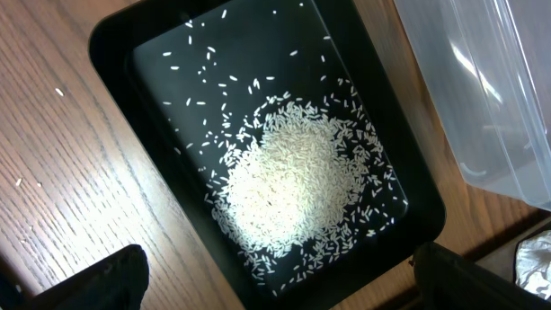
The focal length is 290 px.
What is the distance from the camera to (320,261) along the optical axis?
0.890ft

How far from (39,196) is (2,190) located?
1.01 inches

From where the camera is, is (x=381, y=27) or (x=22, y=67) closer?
(x=22, y=67)

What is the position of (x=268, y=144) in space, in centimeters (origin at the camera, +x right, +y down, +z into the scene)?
(-0.6, -0.9, 25.3)

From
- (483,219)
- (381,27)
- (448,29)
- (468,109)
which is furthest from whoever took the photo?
(483,219)

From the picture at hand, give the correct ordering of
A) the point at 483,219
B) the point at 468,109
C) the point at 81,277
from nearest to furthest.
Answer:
the point at 81,277 < the point at 468,109 < the point at 483,219

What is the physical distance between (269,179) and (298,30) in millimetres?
130

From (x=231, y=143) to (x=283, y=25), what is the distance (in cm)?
10.9

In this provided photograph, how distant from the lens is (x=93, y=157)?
0.23 m

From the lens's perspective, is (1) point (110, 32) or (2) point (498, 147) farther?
(2) point (498, 147)

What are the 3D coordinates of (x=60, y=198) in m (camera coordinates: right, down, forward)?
(-0.171, 0.034, 0.232)

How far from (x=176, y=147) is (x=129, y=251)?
161 millimetres

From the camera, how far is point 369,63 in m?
0.24

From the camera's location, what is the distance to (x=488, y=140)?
23.7cm

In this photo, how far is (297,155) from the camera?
258 millimetres

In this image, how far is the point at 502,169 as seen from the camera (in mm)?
238

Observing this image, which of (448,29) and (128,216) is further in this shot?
(128,216)

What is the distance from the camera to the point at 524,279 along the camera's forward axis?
0.974 ft

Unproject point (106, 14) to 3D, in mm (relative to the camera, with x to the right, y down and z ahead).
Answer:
(-130, -108, 225)

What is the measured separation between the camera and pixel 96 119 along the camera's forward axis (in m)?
0.23

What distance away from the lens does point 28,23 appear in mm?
217

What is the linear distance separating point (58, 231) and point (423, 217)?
0.32 m

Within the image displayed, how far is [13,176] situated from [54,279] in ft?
0.29
